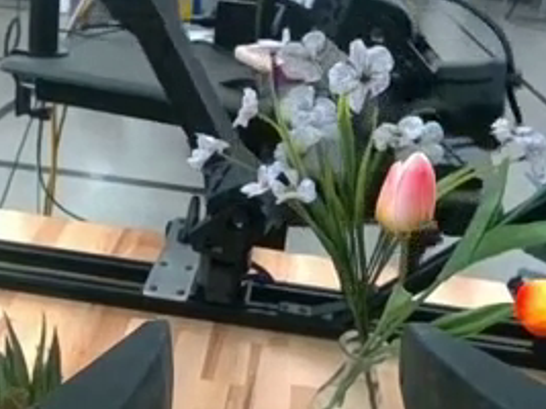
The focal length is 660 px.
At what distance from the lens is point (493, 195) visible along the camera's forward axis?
1.868 feet

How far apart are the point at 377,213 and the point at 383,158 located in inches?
1.91

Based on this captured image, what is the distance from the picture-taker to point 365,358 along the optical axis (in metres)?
0.583

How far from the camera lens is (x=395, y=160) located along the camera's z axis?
56.0 centimetres

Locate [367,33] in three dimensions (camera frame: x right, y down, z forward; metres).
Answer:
(0.079, -0.146, 0.582)

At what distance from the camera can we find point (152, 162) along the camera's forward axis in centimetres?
310.0

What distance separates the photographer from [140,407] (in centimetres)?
7.8

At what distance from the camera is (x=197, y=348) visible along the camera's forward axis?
2.325ft

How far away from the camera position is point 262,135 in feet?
2.181

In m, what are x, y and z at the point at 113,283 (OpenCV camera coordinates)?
(-0.185, 0.091, 0.752)

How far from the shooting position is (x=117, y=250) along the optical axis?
2.731 ft

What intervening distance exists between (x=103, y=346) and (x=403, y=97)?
0.385 m

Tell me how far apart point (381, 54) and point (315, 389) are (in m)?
0.345

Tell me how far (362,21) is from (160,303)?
36.7 centimetres

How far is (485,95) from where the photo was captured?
22.83 inches

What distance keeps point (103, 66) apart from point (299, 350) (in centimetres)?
57.7

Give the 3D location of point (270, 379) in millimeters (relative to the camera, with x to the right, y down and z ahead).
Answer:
(-3, 183, 685)
